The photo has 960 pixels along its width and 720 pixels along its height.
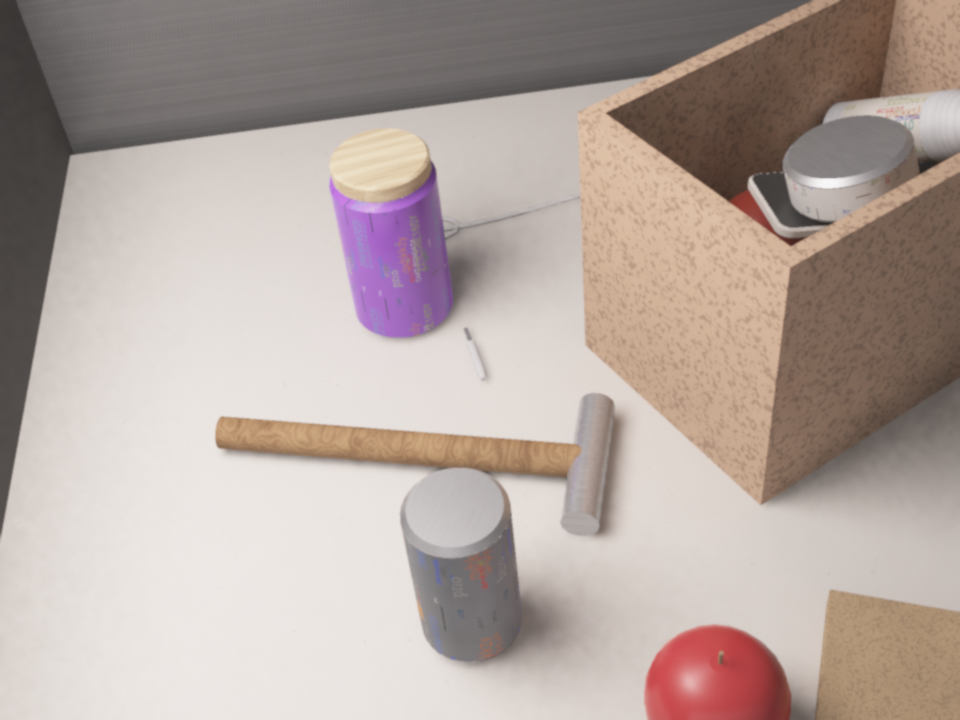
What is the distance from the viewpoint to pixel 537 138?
120.3cm

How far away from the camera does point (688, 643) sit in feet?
2.401

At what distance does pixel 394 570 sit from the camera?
34.33 inches

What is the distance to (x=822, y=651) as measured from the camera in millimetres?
790

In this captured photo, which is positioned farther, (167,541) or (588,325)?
(588,325)

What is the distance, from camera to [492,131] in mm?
1217

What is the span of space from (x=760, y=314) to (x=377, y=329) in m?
0.352

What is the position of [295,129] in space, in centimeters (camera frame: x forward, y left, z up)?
(124.5, 17.9, 22.4)

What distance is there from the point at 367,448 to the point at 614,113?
0.294m

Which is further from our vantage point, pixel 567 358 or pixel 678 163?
pixel 567 358

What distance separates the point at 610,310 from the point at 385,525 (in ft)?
0.746

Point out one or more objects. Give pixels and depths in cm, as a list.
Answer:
- hammer (453,452): 91.2 cm
- can (463,563): 73.6 cm

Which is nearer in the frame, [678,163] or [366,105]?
[678,163]

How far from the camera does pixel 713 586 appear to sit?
0.843 metres

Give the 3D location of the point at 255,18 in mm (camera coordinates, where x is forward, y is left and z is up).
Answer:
(1181, 207, 315)

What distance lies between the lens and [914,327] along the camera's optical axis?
0.862 meters

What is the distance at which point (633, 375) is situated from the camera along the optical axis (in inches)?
37.79

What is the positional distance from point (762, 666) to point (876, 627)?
111mm
